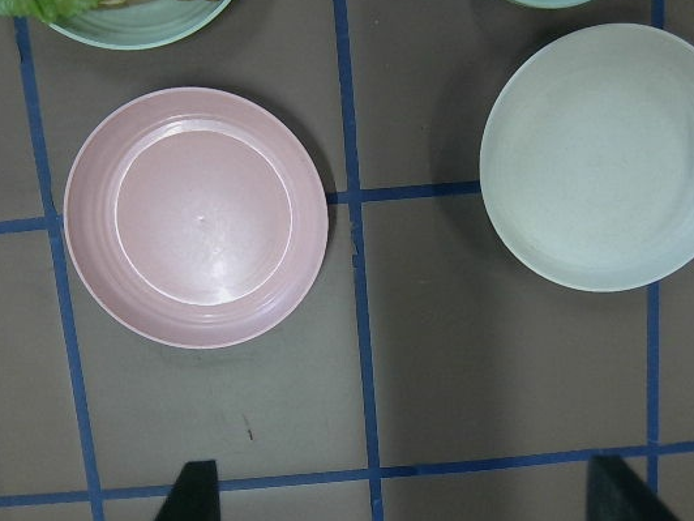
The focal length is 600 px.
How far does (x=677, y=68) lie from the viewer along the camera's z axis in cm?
45.1

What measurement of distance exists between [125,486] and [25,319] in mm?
168

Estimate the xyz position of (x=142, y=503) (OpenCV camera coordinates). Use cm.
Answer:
(-17.9, 21.3, 53.5)

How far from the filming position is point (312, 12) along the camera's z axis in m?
0.462

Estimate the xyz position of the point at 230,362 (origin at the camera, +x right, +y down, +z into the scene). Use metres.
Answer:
(-0.099, 0.086, 0.512)

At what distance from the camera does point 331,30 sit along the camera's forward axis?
46.4cm

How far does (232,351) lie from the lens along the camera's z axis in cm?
51.1

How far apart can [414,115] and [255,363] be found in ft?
0.797

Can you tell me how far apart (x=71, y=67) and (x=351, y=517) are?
0.441m

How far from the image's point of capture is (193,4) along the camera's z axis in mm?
448

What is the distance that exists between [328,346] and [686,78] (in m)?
0.349

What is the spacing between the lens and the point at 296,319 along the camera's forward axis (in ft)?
1.659

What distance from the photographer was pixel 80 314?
19.84 inches

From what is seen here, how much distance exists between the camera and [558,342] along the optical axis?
510mm

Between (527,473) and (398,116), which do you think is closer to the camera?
(398,116)

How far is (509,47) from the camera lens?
18.36 inches

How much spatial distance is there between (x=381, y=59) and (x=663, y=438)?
0.402 meters

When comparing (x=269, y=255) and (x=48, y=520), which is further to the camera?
(x=48, y=520)

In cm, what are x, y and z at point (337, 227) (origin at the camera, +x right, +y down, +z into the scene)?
(-0.8, -2.7, 49.2)

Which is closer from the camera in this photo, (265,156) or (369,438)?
(265,156)

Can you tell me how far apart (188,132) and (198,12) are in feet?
0.293
